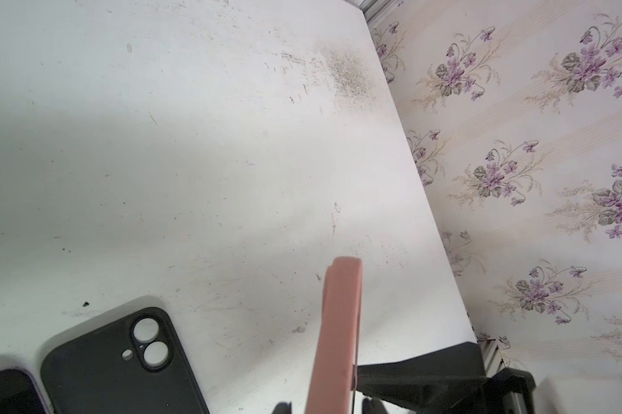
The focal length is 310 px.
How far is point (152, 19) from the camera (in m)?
0.301
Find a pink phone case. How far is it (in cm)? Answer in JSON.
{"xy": [328, 406], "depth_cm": 8.1}
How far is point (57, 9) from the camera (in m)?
0.245
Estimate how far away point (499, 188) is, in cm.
63.0
